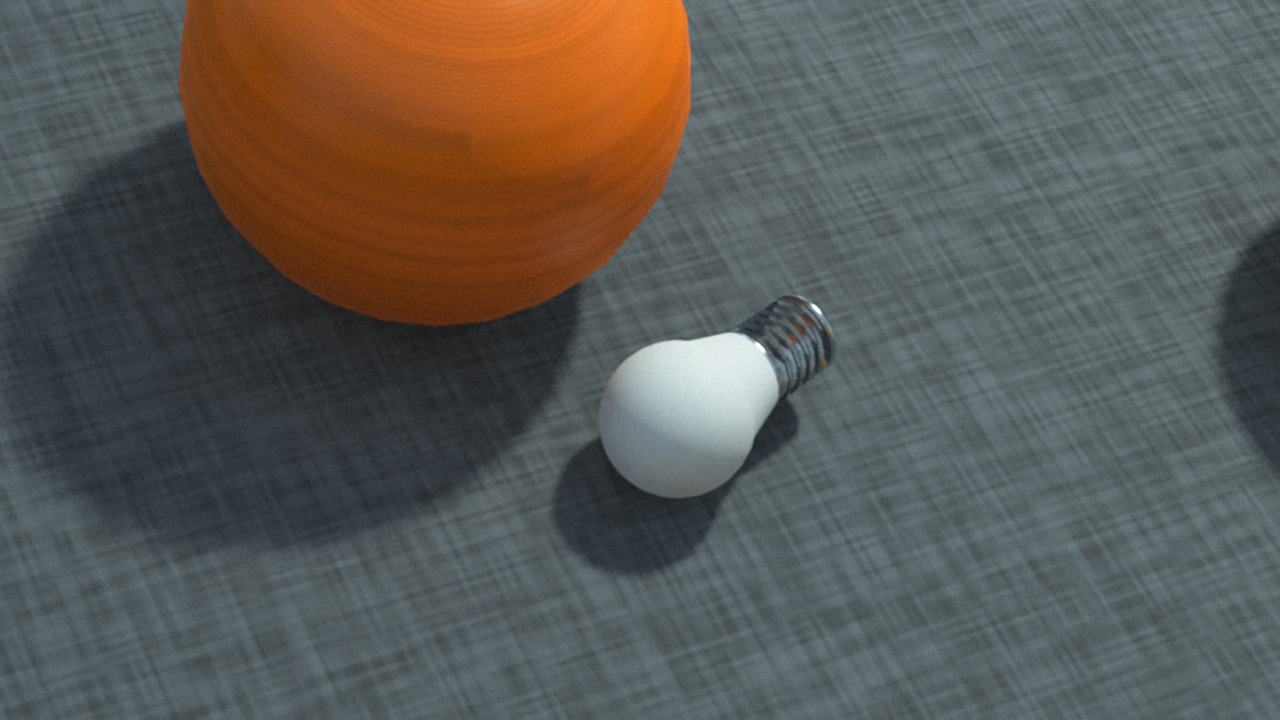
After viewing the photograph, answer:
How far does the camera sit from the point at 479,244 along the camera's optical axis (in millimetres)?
449

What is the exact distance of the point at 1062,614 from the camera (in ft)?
1.569

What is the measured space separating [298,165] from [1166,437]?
15.4 centimetres

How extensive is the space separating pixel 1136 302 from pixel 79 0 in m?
0.187

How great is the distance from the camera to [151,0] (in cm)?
52.4

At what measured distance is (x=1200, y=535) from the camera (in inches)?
19.39

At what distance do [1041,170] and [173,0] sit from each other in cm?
15.3

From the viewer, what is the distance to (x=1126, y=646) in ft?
1.563

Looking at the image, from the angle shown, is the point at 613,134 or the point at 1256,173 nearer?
the point at 613,134

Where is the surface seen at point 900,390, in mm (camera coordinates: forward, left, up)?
(500, -43, -5)

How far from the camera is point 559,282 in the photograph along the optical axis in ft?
1.530

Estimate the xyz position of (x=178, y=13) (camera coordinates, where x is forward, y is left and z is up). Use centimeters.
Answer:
(52.4, 7.9, 5.9)

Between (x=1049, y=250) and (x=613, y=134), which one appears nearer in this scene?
(x=613, y=134)

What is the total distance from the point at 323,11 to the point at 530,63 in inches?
1.21

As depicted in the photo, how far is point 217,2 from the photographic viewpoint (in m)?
0.453

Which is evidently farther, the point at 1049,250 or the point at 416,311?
the point at 1049,250

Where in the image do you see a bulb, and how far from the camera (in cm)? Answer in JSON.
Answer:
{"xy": [708, 397], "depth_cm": 46.2}

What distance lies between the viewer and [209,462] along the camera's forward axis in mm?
468
